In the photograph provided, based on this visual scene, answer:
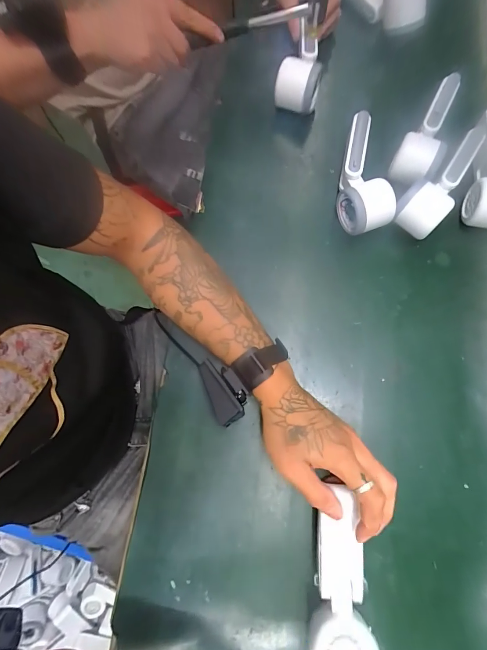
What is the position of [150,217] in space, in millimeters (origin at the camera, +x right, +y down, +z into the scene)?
(-96, -112, 349)

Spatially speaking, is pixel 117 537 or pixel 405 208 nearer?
pixel 405 208

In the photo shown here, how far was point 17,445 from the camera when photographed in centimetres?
30.3

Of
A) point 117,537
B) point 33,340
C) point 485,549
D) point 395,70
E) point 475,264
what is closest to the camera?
point 33,340

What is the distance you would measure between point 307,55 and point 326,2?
0.056 meters

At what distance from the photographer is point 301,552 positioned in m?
0.348

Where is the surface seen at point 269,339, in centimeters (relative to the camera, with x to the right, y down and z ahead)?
(3.0, 1.6, 36.1)

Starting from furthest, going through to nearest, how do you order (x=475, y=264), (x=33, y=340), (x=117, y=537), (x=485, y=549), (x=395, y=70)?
(x=395, y=70), (x=117, y=537), (x=475, y=264), (x=485, y=549), (x=33, y=340)

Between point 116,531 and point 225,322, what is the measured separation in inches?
14.78

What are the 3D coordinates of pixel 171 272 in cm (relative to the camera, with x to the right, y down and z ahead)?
(-7.5, -5.6, 35.2)

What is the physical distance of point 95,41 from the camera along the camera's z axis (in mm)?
397

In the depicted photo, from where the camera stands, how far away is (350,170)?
0.397 metres

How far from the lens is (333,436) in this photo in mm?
303

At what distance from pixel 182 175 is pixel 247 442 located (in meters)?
0.484

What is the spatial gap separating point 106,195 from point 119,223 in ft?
0.087

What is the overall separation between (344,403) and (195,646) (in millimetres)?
287

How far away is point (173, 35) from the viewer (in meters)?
0.405

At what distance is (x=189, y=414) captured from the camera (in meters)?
0.380

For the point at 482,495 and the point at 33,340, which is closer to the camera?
the point at 33,340

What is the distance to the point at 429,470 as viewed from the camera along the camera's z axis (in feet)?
1.173

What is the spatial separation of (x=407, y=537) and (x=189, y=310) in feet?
1.095

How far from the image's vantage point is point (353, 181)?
39.7 centimetres

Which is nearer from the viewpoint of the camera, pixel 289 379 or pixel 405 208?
pixel 289 379
